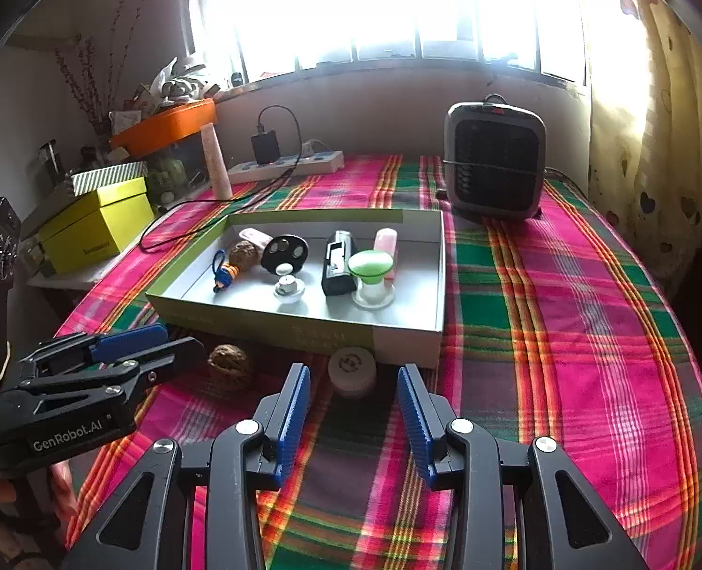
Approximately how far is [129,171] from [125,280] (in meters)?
0.280

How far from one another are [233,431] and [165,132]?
0.651 meters

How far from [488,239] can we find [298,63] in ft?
1.967

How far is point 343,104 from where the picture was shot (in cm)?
55.8

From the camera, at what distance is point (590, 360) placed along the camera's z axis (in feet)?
0.480

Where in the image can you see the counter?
[565,288]

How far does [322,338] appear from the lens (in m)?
0.172

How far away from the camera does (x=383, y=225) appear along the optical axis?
0.899ft

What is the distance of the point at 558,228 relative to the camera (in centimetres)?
28.4

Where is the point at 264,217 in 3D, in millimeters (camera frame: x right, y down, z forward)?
(-95, -75, 306)

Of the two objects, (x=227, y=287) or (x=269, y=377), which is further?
(x=227, y=287)

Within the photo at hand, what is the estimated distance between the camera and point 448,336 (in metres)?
0.185

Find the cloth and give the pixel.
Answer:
[565,313]

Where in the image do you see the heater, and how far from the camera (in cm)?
[493, 163], 26.4 cm

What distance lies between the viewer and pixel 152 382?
0.110m

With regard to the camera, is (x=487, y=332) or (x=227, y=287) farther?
(x=227, y=287)

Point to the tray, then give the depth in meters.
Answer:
(283,330), 0.178 meters

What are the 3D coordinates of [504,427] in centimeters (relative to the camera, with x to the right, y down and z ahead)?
(8.6, 7.8, 13.0)

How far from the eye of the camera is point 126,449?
132 millimetres

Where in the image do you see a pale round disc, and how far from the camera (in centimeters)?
(353,370), 15.5 centimeters

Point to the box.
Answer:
[94, 228]

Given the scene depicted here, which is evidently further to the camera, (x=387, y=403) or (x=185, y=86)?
(x=185, y=86)

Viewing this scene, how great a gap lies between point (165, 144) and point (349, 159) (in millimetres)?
412
